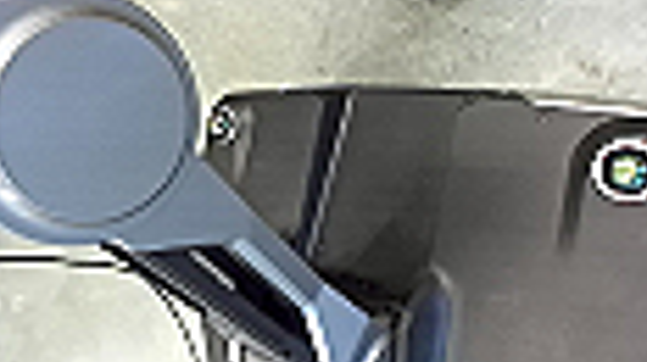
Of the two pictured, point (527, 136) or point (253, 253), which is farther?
point (527, 136)

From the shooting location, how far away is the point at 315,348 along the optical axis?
1.538 feet

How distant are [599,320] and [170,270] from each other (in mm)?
353

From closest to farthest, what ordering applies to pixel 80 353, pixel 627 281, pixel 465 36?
1. pixel 627 281
2. pixel 465 36
3. pixel 80 353

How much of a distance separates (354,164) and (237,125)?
0.198m

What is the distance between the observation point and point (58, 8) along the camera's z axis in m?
0.243

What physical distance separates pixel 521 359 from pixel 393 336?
4.76 inches

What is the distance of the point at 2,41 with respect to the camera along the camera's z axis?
0.758 ft

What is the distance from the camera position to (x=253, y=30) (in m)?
1.117

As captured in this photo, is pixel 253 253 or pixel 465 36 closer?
pixel 253 253

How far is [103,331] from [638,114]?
1.666m

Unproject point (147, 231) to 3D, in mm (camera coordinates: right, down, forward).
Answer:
(-97, 28, 292)

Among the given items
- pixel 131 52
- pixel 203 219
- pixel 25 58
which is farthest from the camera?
pixel 203 219

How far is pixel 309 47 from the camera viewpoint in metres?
1.010

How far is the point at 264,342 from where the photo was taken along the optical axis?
43.0 cm

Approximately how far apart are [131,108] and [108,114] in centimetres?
1.2

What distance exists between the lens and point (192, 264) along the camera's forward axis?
0.337 meters

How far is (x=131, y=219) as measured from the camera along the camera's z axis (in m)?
0.281

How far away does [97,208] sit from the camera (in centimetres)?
26.7

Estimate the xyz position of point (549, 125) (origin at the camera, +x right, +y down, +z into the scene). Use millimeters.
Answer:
(214, -53, 460)

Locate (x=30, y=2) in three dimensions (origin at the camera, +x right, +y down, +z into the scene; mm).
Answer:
(-136, -84, 243)

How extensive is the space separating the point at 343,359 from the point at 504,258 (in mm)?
179

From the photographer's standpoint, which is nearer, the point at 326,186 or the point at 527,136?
the point at 527,136
